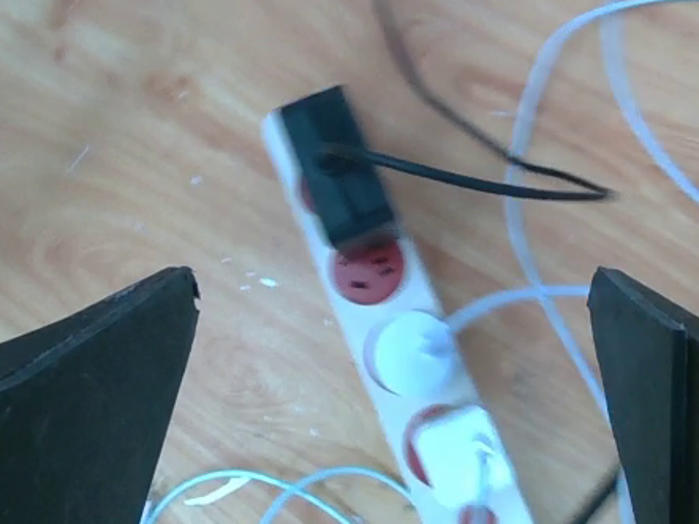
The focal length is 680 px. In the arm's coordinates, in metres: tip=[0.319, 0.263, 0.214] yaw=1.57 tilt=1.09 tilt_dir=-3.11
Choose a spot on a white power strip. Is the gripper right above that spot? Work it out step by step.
White power strip: pixel (383, 279)
Going straight down, the gripper lands at: (432, 321)
Gap right in the picture ≈ -0.023 m
Gap up in the picture ≈ 0.020 m
Picture right, in the arm's axes = (cos(yaw), sin(yaw)) = (cos(1.57), sin(1.57)) = (0.001, 1.000)
Picture up, in the arm's axes = (-sin(yaw), cos(yaw)) = (-1.000, 0.001)
Move = gap right * picture right + gap up * picture up = -0.023 * (0.001, 1.000) + 0.020 * (-1.000, 0.001) = (-0.020, -0.023) m
Target = tip + move = (0.319, 0.263) + (-0.020, -0.023) = (0.299, 0.240) m
Distance to move = sqrt((-0.020)^2 + (-0.023)^2) = 0.030 m
Lined up (within 0.02 m)? 0.030 >= 0.02, so no
